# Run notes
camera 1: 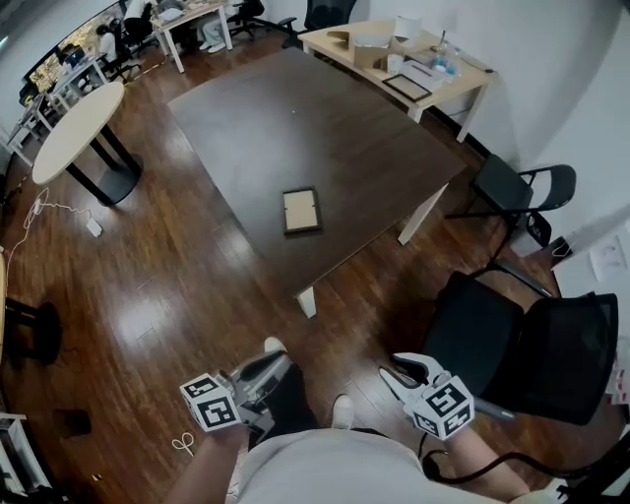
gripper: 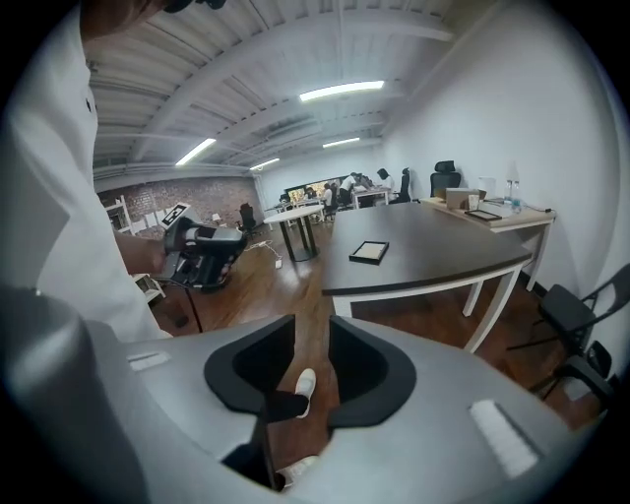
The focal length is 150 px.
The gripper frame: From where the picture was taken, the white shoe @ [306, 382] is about 2.1 ft away.
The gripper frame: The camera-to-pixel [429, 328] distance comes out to 2.5 ft.
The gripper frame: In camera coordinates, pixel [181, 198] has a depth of 8.8 ft.
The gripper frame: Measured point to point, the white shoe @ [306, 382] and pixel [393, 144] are 15.3 ft apart.
